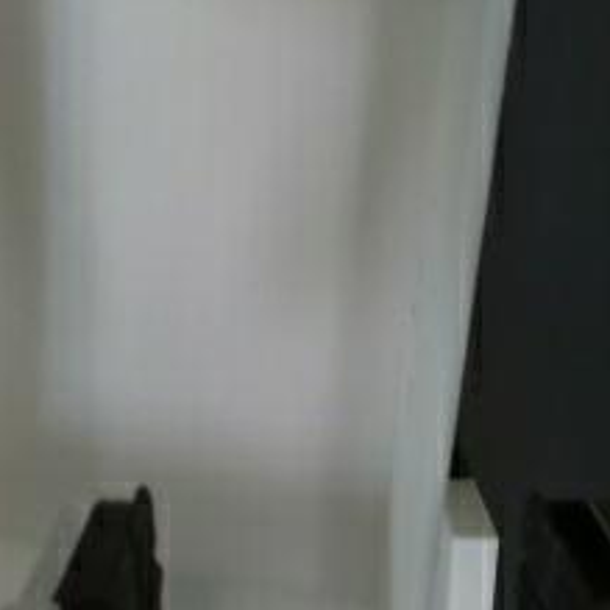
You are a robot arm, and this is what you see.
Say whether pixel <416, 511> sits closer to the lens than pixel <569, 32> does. No.
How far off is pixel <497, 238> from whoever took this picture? The camera is 20.4 centimetres from pixel <497, 238>.
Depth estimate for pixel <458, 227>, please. Estimated at 20.2 centimetres.
